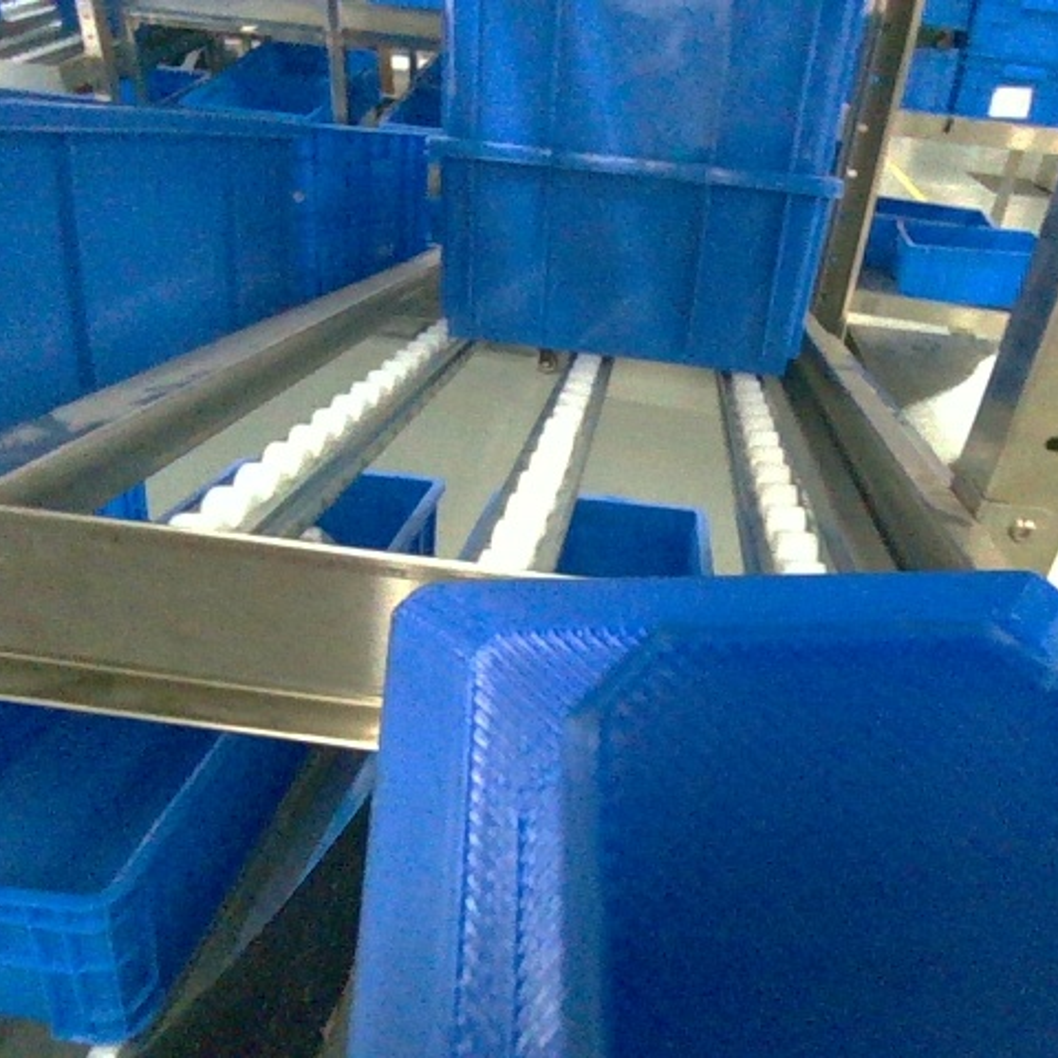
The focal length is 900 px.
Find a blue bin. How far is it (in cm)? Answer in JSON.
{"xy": [640, 192], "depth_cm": 74.6}
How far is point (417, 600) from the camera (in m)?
0.08
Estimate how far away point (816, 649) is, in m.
0.07
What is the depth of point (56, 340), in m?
0.49
